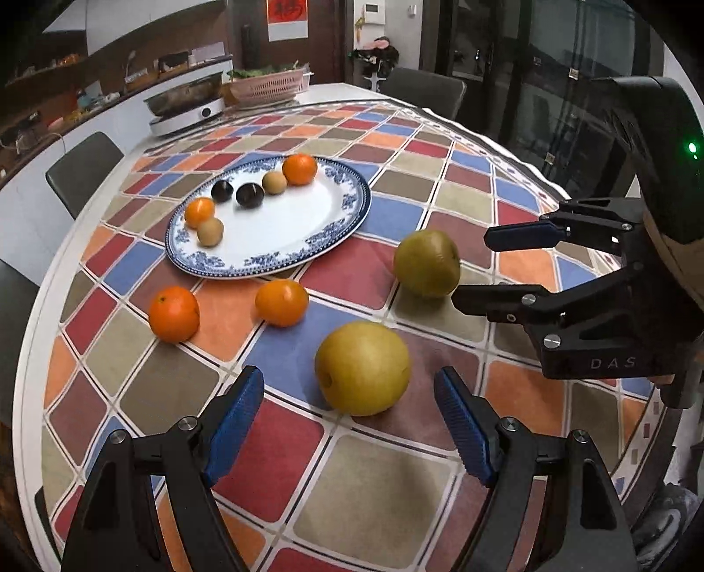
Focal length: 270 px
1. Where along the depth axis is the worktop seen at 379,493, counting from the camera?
11.5 cm
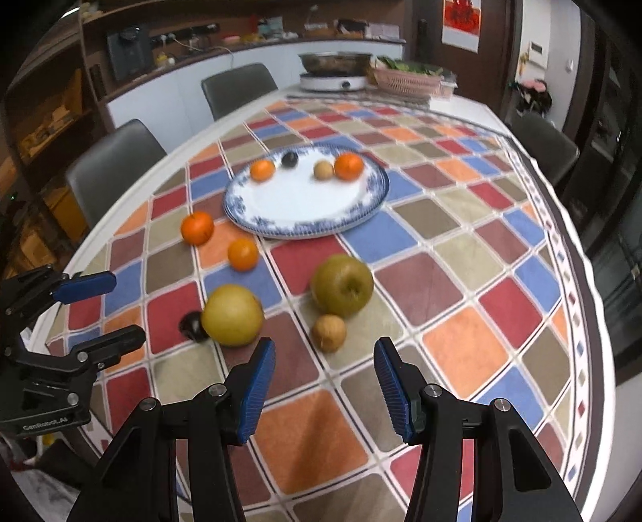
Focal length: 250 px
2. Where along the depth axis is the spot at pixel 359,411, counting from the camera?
15.9 cm
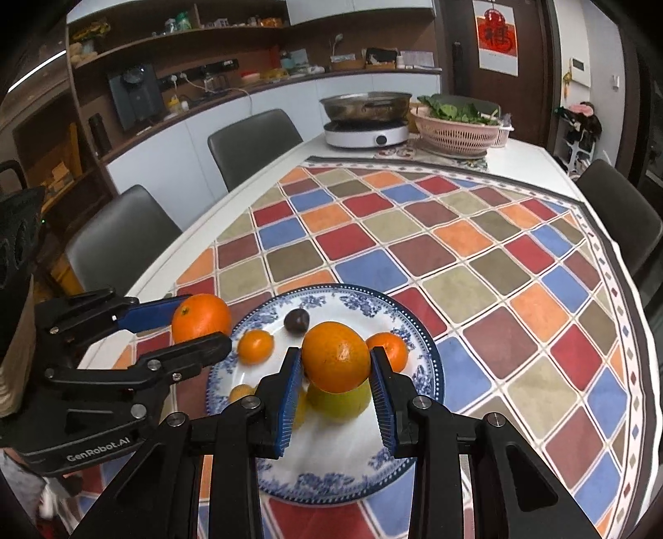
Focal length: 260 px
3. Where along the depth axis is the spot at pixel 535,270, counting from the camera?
26.4 cm
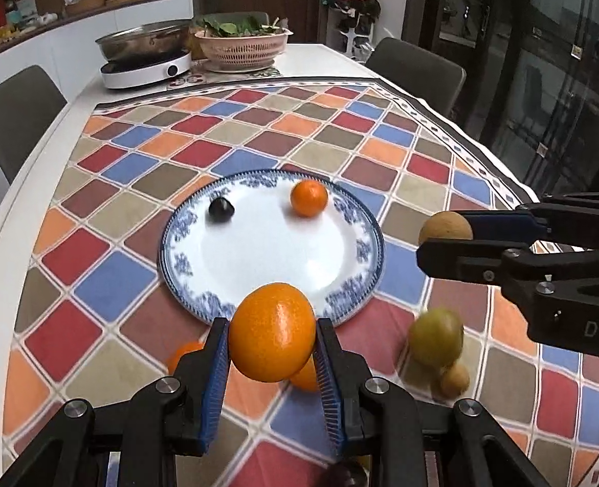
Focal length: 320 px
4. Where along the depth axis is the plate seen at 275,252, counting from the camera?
30.1 cm
